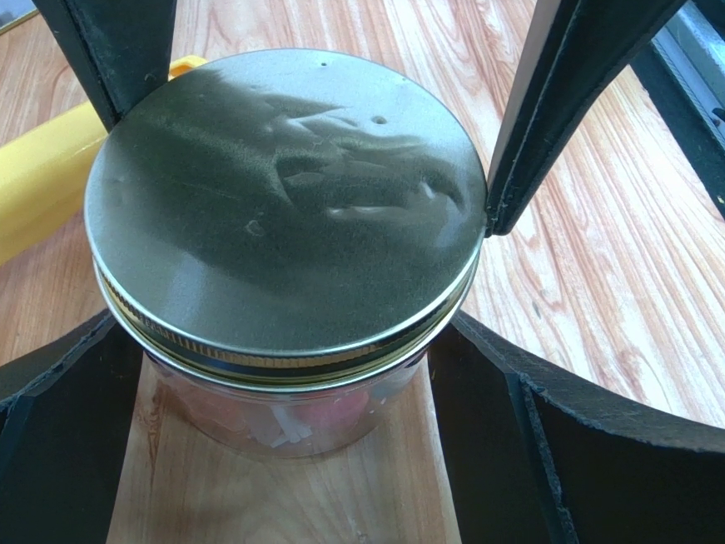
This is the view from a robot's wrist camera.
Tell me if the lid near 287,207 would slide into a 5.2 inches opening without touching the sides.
Yep
